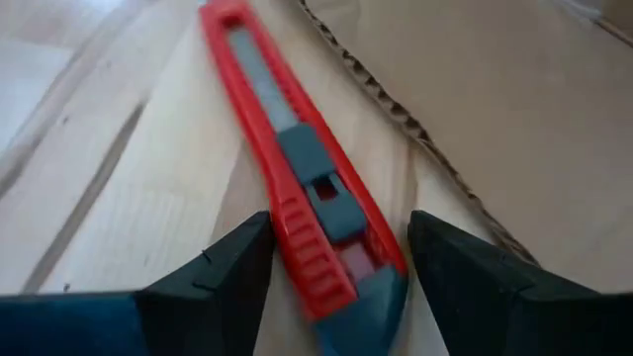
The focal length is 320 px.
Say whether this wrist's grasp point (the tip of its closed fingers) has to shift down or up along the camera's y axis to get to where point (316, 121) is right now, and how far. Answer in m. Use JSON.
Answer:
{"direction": "up", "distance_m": 0.039}

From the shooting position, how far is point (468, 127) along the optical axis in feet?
0.42

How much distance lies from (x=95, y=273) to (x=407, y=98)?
0.426 feet

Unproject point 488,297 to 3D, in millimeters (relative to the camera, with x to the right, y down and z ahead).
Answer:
(37, 25, 68)

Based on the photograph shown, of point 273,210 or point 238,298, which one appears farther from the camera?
point 273,210

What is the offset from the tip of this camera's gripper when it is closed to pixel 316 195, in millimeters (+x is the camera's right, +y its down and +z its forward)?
(-11, -13, -7)

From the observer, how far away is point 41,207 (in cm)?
10.7

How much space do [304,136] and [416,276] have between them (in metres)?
0.06

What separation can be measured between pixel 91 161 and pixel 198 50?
2.50 inches

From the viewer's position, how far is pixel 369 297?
0.298 ft

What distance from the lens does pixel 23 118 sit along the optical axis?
0.400 ft

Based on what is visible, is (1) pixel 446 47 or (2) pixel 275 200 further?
(1) pixel 446 47

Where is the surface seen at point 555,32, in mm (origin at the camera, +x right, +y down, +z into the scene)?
(117, -72, 155)

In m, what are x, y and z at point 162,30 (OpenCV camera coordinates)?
(-0.071, -0.068, 0.145)

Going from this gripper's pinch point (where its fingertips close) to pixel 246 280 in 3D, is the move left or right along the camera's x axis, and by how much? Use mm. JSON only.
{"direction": "left", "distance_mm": 27}

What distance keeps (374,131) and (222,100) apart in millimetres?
63

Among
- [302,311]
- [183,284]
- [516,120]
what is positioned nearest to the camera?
[183,284]

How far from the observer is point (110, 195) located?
0.11 metres

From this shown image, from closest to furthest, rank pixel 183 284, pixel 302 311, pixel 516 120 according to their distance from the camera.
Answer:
pixel 183 284
pixel 302 311
pixel 516 120

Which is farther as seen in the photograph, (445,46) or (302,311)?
(445,46)

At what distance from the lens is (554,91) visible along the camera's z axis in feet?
0.46

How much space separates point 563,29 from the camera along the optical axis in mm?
156

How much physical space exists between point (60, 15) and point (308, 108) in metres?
0.13

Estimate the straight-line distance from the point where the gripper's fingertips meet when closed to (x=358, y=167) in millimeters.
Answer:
25

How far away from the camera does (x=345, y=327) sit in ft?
0.29

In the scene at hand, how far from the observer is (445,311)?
0.09 m

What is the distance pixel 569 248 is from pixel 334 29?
12.9 cm
